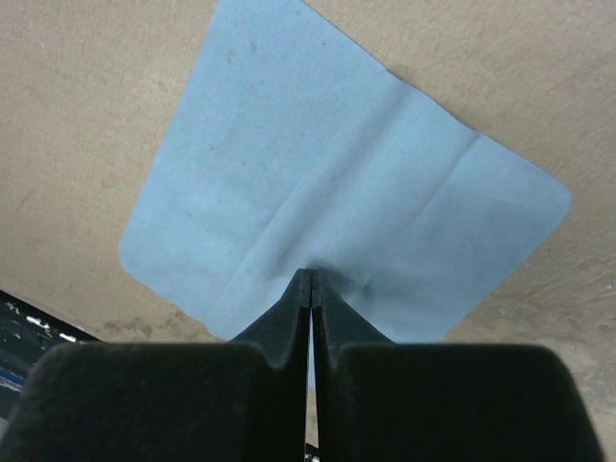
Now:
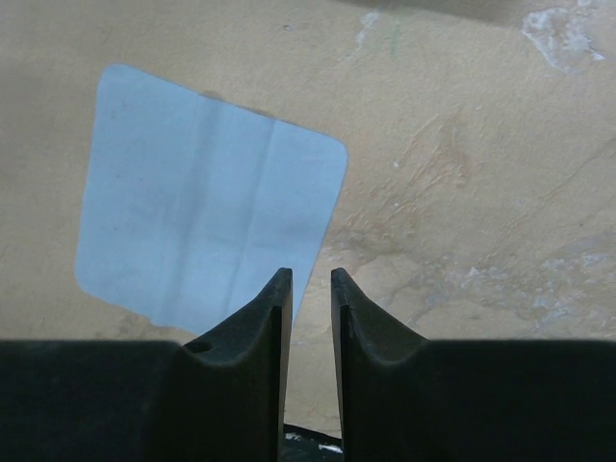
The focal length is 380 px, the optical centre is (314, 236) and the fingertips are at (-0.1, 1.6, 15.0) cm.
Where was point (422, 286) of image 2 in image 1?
[585, 384]
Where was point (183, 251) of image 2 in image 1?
[276, 268]
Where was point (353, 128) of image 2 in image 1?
[606, 170]
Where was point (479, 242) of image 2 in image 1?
out of view
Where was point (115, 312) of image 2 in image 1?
[163, 303]
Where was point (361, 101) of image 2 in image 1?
out of view
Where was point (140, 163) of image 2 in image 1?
[249, 137]
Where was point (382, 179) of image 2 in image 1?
[608, 251]
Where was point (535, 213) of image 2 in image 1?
out of view
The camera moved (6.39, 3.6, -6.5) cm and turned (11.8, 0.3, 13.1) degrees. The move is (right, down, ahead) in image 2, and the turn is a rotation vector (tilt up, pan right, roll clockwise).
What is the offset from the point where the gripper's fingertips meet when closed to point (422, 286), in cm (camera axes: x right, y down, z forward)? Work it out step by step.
Same point in image 1: (585, 384)
Lens distortion: small
With the camera's turn undone = (585, 384) rotated by (-11.8, -0.3, -13.1) degrees = (645, 407)
Disparity in x = 645 − 422 = 223 px
Pixels from centre = 645 − 314 = 331 px
Depth = (focal length × move right − pixels from centre × move ahead) ÷ disparity = (380 × 6.39 − 331 × (-6.5)) ÷ 223 = (2428.2 − (-2151.5)) ÷ 223 = 4579.7 ÷ 223 = 20.5 cm
Right of the camera = (x − centre x) × depth ÷ focal length = (422 − 314) × 20.5 ÷ 380 = 5.8 cm
Down from the camera = (y − centre y) × depth ÷ focal length = (286 − 236) × 20.5 ÷ 380 = 2.7 cm
From the fingertips = (right, down, depth) − fingertips = (5.8, 2.7, 20.5) − (-0.1, 1.6, 15.0) = (5.9, 1.1, 5.5) cm
Is that point where the fingertips would close? no
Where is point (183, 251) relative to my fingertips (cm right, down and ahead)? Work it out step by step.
Same point in image 1: (276, 268)
Lens distortion: small
With the camera's turn undone = (276, 268) rotated by (-11.8, -0.3, -13.1) degrees = (290, 357)
Disparity in x = 290 − 183 = 107 px
Pixels from centre = 290 − 314 = -24 px
Depth = (focal length × move right − pixels from centre × move ahead) ÷ disparity = (380 × 6.39 − (-24) × (-6.5)) ÷ 107 = (2428.2 − 156) ÷ 107 = 2272.2 ÷ 107 = 21.2 cm
Right of the camera = (x − centre x) × depth ÷ focal length = (183 − 314) × 21.2 ÷ 380 = -7.3 cm
Down from the camera = (y − centre y) × depth ÷ focal length = (251 − 236) × 21.2 ÷ 380 = 0.8 cm
From the fingertips = (right, down, depth) − fingertips = (-7.3, 0.8, 21.2) − (-0.1, 1.6, 15.0) = (-7.2, -0.8, 6.2) cm
Is that point where the fingertips would close? no
